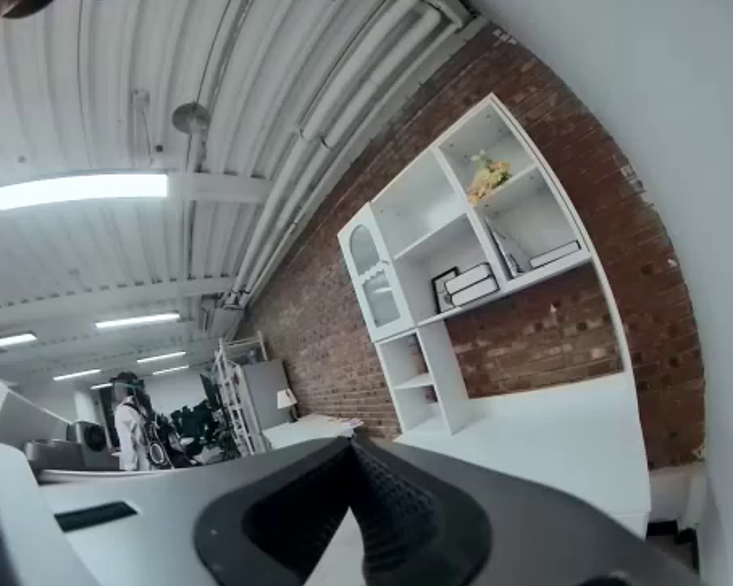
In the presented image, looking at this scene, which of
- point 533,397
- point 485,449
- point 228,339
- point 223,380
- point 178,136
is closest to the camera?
point 485,449

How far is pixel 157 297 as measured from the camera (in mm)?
2665

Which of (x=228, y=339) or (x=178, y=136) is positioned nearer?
(x=178, y=136)

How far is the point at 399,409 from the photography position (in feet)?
3.77

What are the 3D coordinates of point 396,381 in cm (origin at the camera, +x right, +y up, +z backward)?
(15.6, -45.5, -119.6)

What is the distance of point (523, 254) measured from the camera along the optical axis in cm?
88.2

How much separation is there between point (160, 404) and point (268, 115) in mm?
5499

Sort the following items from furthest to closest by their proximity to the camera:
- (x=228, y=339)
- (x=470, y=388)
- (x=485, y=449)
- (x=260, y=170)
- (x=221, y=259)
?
(x=228, y=339), (x=221, y=259), (x=260, y=170), (x=470, y=388), (x=485, y=449)

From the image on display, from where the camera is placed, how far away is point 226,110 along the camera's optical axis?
51.75 inches

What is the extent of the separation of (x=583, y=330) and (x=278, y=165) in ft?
7.78

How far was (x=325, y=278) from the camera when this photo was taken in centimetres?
211.5

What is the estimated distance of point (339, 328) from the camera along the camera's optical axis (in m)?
2.00

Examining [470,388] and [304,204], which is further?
[304,204]

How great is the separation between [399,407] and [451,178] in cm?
107.0

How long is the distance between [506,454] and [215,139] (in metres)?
2.46

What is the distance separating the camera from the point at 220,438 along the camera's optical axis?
3478 mm

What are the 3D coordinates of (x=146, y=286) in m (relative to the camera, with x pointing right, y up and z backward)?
(-2.920, 0.144, -2.560)

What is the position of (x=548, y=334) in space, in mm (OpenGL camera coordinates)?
(780, -166, -903)

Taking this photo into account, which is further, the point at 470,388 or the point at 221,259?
the point at 221,259

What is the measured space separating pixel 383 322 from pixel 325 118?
48.20 inches

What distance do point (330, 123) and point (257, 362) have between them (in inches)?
110.92

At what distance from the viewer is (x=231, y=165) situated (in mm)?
1763

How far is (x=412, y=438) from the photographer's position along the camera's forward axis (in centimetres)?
103.2
